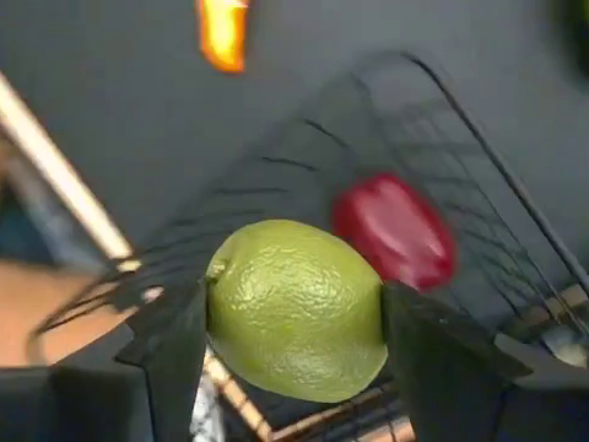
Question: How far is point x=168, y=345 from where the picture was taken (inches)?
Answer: 2.7 in

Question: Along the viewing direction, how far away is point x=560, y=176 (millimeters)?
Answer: 286 mm

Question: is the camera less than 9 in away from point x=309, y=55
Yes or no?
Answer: no

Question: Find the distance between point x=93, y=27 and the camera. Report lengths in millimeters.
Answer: 302 mm

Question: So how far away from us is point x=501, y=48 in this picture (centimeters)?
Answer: 27.1 cm

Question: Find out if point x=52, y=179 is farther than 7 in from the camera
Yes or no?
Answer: yes

